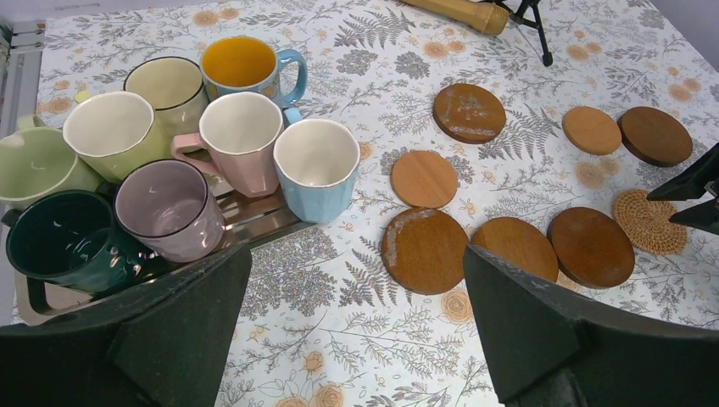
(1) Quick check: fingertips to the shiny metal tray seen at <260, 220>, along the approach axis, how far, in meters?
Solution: 0.191 m
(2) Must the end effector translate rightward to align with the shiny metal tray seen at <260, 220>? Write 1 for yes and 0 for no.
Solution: 0
